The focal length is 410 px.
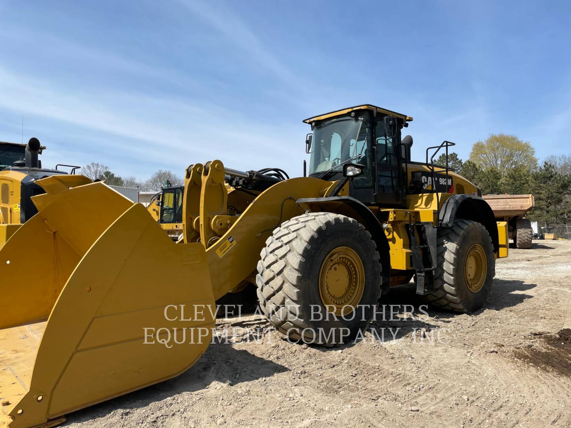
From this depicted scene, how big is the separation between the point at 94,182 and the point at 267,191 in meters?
1.68

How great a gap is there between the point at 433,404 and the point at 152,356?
2.03m

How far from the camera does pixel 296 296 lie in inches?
143

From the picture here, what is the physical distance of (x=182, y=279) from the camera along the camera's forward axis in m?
3.09

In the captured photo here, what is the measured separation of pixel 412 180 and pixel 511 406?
4.16 metres

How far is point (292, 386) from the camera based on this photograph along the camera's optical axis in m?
3.06

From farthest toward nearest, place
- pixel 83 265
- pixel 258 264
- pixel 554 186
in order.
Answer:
1. pixel 554 186
2. pixel 258 264
3. pixel 83 265

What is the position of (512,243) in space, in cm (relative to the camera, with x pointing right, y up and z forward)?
(1101, -145, 1980)

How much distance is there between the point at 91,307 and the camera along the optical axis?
2596 millimetres

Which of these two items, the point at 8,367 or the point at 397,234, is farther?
the point at 397,234

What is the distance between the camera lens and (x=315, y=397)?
115 inches

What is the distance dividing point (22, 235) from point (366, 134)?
4.27 metres

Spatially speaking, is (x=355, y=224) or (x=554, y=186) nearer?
(x=355, y=224)

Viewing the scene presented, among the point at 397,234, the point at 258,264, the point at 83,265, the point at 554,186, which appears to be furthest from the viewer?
the point at 554,186

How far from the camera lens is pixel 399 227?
5559 mm

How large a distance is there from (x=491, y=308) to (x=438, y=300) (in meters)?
1.13

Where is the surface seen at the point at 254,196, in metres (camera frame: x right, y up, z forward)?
(-0.41, 0.23, 5.39)

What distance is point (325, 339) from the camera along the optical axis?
12.8ft

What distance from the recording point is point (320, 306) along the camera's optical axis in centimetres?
388

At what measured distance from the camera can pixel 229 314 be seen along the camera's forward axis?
17.1 ft

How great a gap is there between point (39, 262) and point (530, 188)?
37810mm

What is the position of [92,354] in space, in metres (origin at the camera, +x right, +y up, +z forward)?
(-1.22, -0.88, 2.58)

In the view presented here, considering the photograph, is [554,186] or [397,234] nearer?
[397,234]
